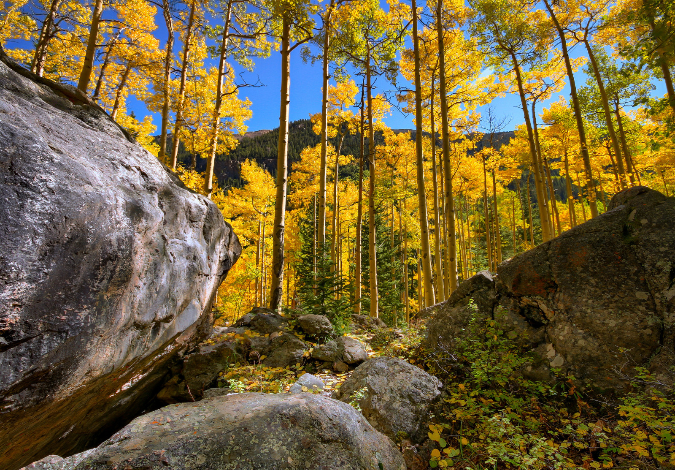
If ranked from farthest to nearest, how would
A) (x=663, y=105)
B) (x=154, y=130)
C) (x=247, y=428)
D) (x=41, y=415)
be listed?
(x=154, y=130) > (x=663, y=105) > (x=41, y=415) > (x=247, y=428)

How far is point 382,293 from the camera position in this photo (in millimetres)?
16812

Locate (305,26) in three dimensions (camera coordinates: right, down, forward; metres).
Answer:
(-0.75, -4.90, 6.21)

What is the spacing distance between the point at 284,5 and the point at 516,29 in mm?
7113

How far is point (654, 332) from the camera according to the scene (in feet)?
8.54

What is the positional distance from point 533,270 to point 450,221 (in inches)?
124

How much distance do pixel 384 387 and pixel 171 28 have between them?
1009 centimetres

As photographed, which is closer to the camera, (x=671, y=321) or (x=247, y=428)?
(x=247, y=428)

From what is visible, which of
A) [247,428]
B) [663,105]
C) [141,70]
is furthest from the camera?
[141,70]

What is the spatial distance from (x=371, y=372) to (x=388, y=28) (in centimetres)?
951

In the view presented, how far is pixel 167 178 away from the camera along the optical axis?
3066mm

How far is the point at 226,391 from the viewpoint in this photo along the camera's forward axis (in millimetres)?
3004

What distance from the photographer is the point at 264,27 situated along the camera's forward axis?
6789 mm

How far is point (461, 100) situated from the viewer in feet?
28.6

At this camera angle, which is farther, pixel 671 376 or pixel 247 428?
pixel 671 376

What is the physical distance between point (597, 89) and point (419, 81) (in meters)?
8.31

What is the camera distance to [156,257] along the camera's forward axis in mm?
2482

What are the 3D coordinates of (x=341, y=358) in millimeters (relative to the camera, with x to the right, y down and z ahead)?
(74, 2061, 4418)

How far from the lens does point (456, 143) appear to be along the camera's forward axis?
1373 centimetres

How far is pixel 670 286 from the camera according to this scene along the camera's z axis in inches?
104

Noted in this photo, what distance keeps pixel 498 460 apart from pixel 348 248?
1623 cm

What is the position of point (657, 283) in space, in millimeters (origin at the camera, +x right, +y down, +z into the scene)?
(3314, 506, 2730)

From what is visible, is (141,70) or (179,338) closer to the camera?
(179,338)
